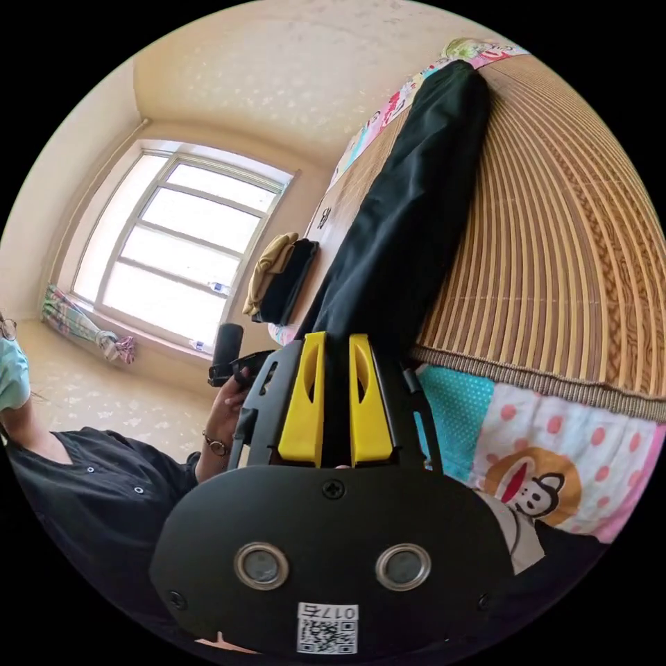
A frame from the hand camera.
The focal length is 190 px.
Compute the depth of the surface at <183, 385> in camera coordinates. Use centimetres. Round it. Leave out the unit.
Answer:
130
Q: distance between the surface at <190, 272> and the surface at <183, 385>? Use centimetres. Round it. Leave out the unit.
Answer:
96
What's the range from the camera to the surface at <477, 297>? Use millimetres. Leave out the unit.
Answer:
118
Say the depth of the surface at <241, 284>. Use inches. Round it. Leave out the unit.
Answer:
56
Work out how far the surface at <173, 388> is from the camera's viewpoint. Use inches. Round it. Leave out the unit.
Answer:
48
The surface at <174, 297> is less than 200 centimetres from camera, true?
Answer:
yes
